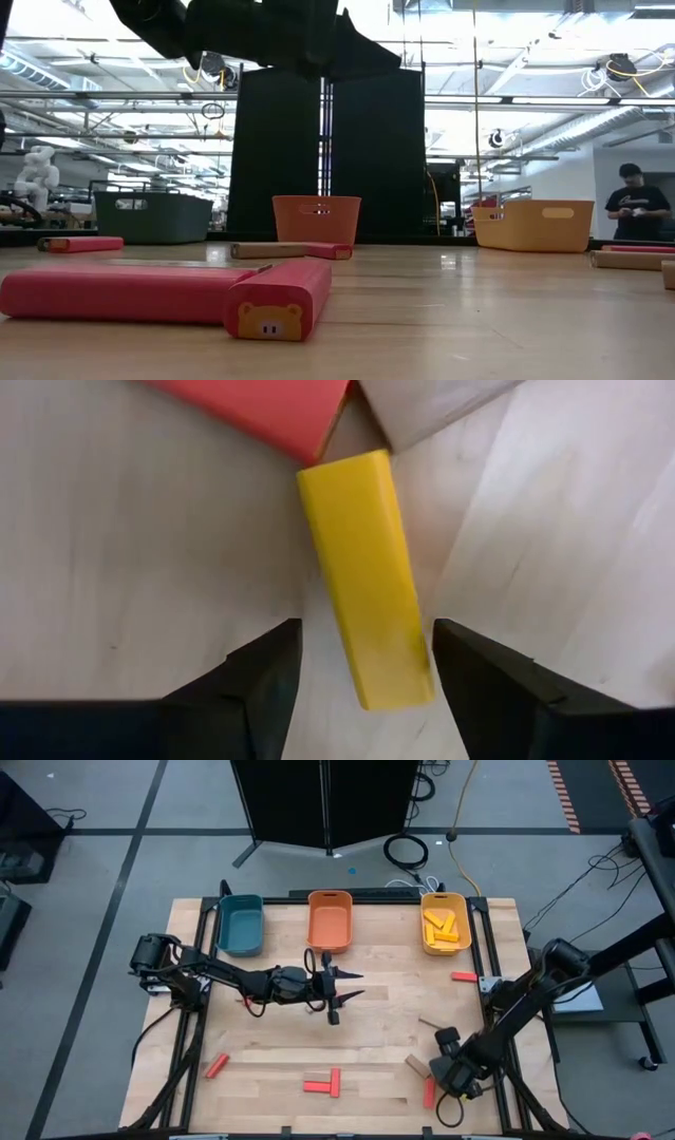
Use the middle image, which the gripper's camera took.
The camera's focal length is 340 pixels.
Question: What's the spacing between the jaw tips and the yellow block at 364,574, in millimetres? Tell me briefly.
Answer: Measured at the fingertips, my distance to the yellow block at 364,574 is 27mm.

